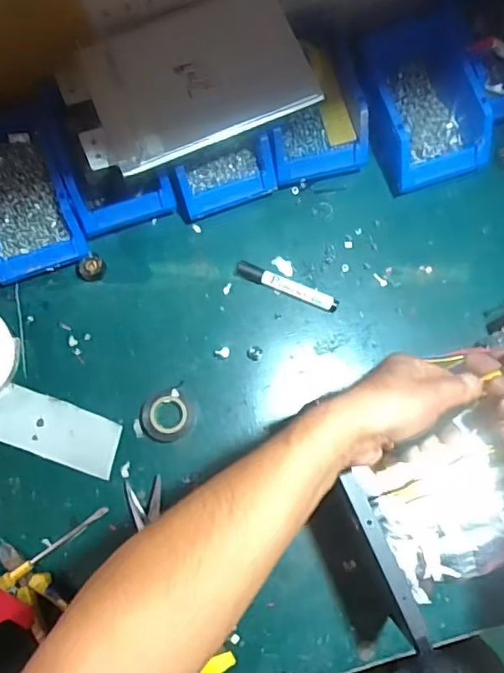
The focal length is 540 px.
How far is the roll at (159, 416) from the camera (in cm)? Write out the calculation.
Opposite edges: (138, 419), (190, 419)
Actual size across the view ≈ 6.0 cm
Size in pixels = 190 − 138 = 52 px
Distance from the camera = focal length × actual size ÷ size in pixels = 540 × 6.0 ÷ 52 = 62.3 cm
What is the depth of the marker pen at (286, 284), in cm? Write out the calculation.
Opposite edges: (235, 266), (337, 307)
Actual size across the view ≈ 13.4 cm
Size in pixels = √((337 − 235)² + (307 − 266)²) = 110 px
Distance from the camera = focal length × actual size ÷ size in pixels = 540 × 13.4 ÷ 110 = 65.8 cm
